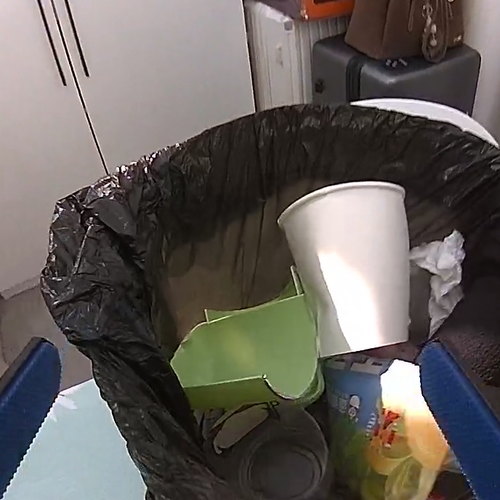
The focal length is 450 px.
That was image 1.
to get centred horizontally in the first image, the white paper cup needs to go left.
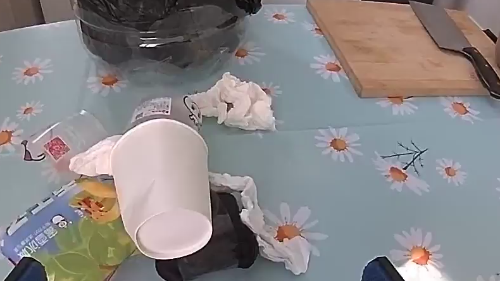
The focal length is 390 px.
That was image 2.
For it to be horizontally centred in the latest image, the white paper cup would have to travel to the right.
